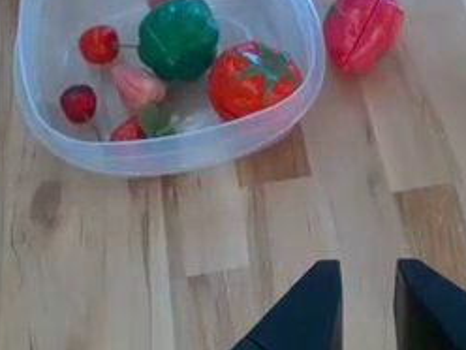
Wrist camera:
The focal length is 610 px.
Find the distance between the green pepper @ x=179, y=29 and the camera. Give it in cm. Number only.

36.4

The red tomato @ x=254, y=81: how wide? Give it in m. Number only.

0.050

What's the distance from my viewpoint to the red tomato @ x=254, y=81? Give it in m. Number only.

0.338

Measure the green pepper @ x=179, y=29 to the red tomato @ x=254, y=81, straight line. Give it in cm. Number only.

6.5

